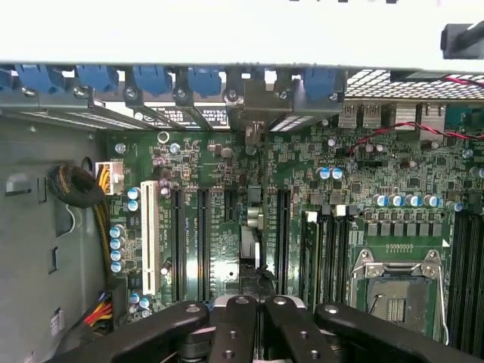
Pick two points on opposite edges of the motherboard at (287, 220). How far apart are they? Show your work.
Actual size: about 27.4 cm
Endpoints: (110, 209), (453, 232)
Size in pixels = sqrt((453 - 110)^2 + (232 - 209)^2) = 344 px
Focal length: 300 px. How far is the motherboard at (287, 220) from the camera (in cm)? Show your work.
Depth = focal length * actual size / size in pixels = 300 * 27.4 / 344 = 23.9 cm
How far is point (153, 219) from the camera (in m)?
0.22
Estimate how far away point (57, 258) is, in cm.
17.9
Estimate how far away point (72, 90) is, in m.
0.12
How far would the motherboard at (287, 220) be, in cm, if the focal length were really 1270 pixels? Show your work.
Depth = focal length * actual size / size in pixels = 1270 * 27.4 / 344 = 101.2 cm
